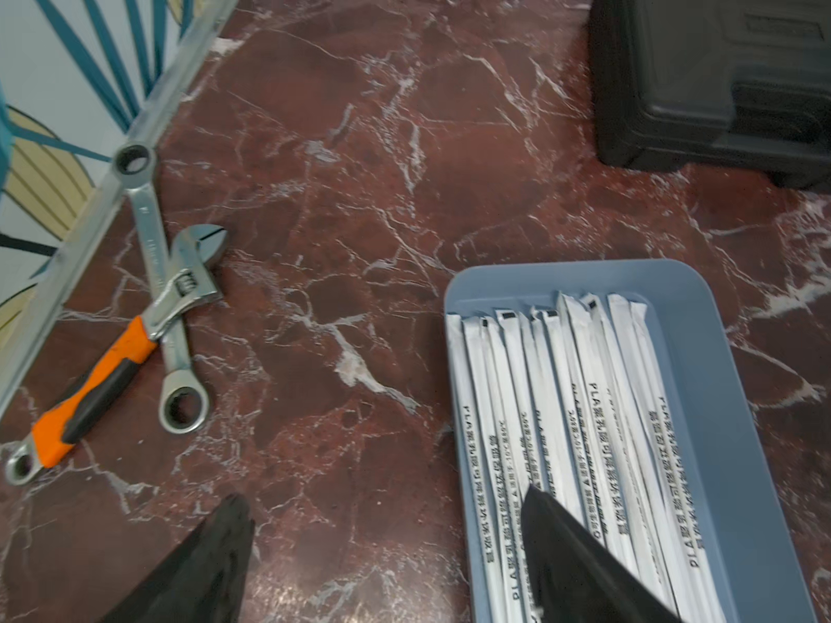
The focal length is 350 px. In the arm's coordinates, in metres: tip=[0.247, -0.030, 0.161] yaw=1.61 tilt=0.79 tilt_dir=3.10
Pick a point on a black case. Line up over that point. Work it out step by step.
Black case: at (749, 83)
Spot straight below the gripper: (368, 461)
Offset right in the image ≈ 0.286 m
Offset up in the image ≈ 0.255 m
Image right, in the arm's axes = (cos(yaw), sin(yaw)) = (cos(1.61), sin(1.61)) = (-0.039, 0.999)
Image up, in the arm's axes = (-sin(yaw), cos(yaw)) = (-0.999, -0.039)
Move = offset right · image right + offset up · image up = 0.286 · (-0.039, 0.999) + 0.255 · (-0.999, -0.039) = (-0.266, 0.276) m
New position = tip + move = (0.247, -0.030) + (-0.266, 0.276) = (-0.019, 0.246) m
Distance to move = √((-0.266)² + 0.276²) = 0.383 m
Already lined up (within 0.02 m)? 0.383 ≥ 0.02, so no
